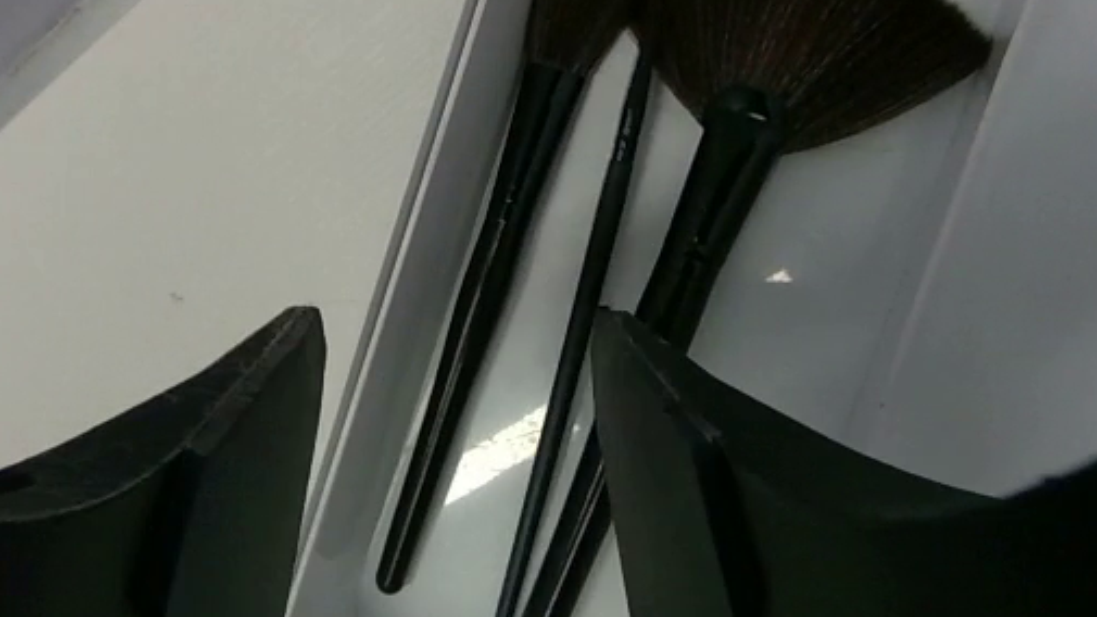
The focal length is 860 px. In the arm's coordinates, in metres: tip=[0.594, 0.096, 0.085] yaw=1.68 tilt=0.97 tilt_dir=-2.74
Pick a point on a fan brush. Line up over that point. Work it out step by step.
Fan brush: pixel (789, 40)
Going straight down, the gripper lands at: (566, 307)
Offset right in the picture ≈ 0.054 m
Offset up in the picture ≈ 0.059 m
Picture right, in the arm's axes = (cos(yaw), sin(yaw)) = (cos(1.68), sin(1.68)) = (-0.109, 0.994)
Picture up, in the arm's axes = (-sin(yaw), cos(yaw)) = (-0.994, -0.109)
Move = offset right * picture right + offset up * picture up = 0.054 * (-0.109, 0.994) + 0.059 * (-0.994, -0.109) = (-0.065, 0.047) m
New position = tip + move = (0.594, 0.096) + (-0.065, 0.047) = (0.529, 0.143) m
Distance to move = sqrt((-0.065)^2 + 0.047^2) = 0.080 m
Lined up already (within 0.02 m)? 0.080 >= 0.02, so no
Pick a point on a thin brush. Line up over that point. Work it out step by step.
Thin brush: pixel (578, 322)
Going straight down, the gripper lands at: (566, 307)
Offset right in the picture ≈ 0.004 m
Offset up in the picture ≈ -0.003 m
Picture right, in the arm's axes = (cos(yaw), sin(yaw)) = (cos(1.68), sin(1.68)) = (-0.109, 0.994)
Picture up, in the arm's axes = (-sin(yaw), cos(yaw)) = (-0.994, -0.109)
Move = offset right * picture right + offset up * picture up = 0.004 * (-0.109, 0.994) + (-0.003) * (-0.994, -0.109) = (0.003, 0.004) m
New position = tip + move = (0.594, 0.096) + (0.003, 0.004) = (0.597, 0.100) m
Distance to move = sqrt(0.003^2 + 0.004^2) = 0.005 m
Lined up already (within 0.02 m)? 0.005 < 0.02, so yes
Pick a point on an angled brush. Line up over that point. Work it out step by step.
Angled brush: pixel (518, 235)
Going straight down, the gripper lands at: (566, 307)
Offset right in the picture ≈ -0.010 m
Offset up in the picture ≈ 0.017 m
Picture right, in the arm's axes = (cos(yaw), sin(yaw)) = (cos(1.68), sin(1.68)) = (-0.109, 0.994)
Picture up, in the arm's axes = (-sin(yaw), cos(yaw)) = (-0.994, -0.109)
Move = offset right * picture right + offset up * picture up = -0.010 * (-0.109, 0.994) + 0.017 * (-0.994, -0.109) = (-0.016, -0.012) m
New position = tip + move = (0.594, 0.096) + (-0.016, -0.012) = (0.578, 0.084) m
Distance to move = sqrt((-0.016)^2 + (-0.012)^2) = 0.02000 m
Lined up already (within 0.02 m)? 0.02000 >= 0.02, so no
